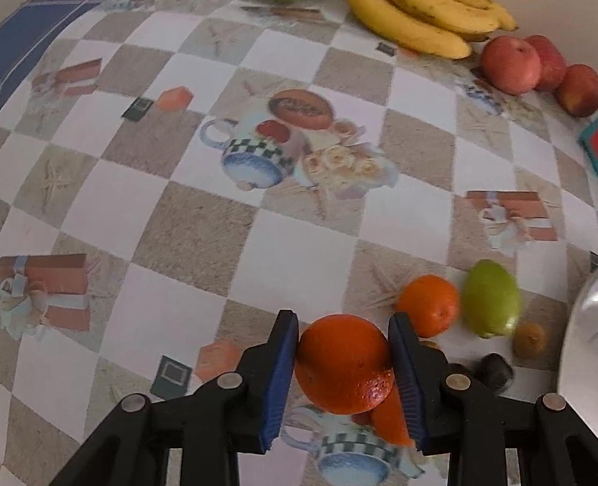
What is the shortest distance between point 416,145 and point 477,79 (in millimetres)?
157

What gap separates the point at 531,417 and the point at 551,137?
365mm

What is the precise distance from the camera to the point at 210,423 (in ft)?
0.205

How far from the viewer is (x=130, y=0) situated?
288mm

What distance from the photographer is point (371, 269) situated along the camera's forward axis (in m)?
0.204

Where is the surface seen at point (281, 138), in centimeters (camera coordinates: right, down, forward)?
(-1.4, -7.6, 23.2)

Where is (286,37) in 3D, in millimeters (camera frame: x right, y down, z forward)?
(-18, -198, 274)

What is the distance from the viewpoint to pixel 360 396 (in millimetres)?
105

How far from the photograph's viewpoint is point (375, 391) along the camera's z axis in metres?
0.106

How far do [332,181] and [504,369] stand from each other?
0.172 metres

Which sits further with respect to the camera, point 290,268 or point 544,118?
point 544,118

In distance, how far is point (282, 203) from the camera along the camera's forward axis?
0.702ft

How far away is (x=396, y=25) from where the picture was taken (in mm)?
275

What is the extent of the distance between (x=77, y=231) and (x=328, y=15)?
0.329 metres

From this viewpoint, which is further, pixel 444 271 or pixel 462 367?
pixel 444 271

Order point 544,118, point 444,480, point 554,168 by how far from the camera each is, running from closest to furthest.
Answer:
1. point 444,480
2. point 554,168
3. point 544,118

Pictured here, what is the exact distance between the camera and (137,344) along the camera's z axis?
17.1 cm

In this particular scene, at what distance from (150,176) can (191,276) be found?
0.079 meters

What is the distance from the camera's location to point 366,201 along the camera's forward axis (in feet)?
0.726

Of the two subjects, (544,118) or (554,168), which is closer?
(554,168)

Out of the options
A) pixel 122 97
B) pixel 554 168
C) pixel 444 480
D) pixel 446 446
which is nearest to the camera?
pixel 446 446

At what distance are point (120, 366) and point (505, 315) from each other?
233 millimetres

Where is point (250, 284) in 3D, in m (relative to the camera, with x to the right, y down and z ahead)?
(-0.029, 0.025, 0.192)
